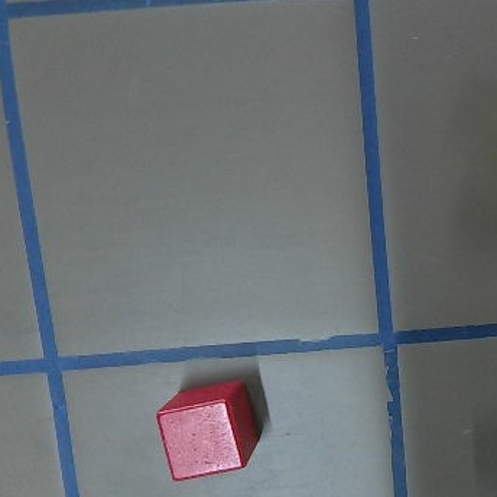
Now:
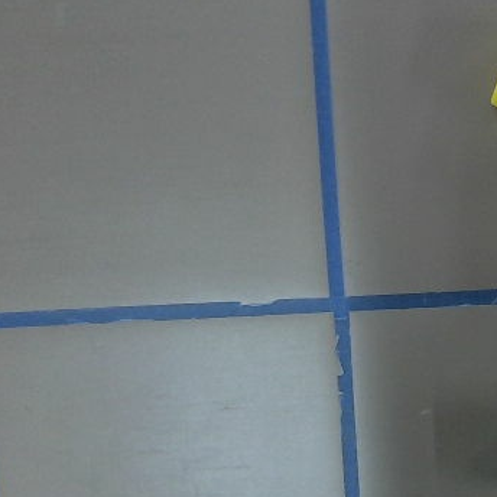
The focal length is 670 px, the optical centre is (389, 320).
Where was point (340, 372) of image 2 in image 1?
[389, 398]
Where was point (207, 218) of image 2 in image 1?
[267, 265]
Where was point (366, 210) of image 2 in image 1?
[410, 254]
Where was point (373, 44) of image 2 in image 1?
[414, 105]
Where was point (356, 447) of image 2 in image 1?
[405, 464]
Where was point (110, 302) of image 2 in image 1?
[182, 343]
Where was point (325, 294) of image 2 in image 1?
[376, 329]
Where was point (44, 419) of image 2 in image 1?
[124, 448]
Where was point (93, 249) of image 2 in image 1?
[165, 295]
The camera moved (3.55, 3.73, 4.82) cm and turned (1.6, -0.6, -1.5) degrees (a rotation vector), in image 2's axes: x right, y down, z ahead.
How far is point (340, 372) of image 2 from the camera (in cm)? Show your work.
Same point in image 1: (389, 398)
Lens distortion: small
With the camera's turn undone = (389, 398) rotated by (-1.6, 0.6, 1.5) degrees = (394, 417)
Shift in x = 394 - 340 = 54 px
Pixels from centre = 394 - 389 = 5 px
Depth = (focal length * move right - pixels from centre * move ahead) / shift = (670 * 3.55 - 5 * 4.82) / 54 = (2378.5 - 24.1) / 54 = 2354.4 / 54 = 43.6 cm
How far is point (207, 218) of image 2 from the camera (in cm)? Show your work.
Same point in image 1: (267, 265)
Lens distortion: small
With the camera's turn undone = (267, 265) rotated by (-1.6, 0.6, 1.5) degrees = (276, 281)
Shift in x = 276 - 207 = 69 px
Pixels from centre = 276 - 389 = -113 px
Depth = (focal length * move right - pixels from centre * move ahead) / shift = (670 * 3.55 - (-113) * 4.82) / 69 = (2378.5 - (-544.66)) / 69 = 2923.16 / 69 = 42.4 cm
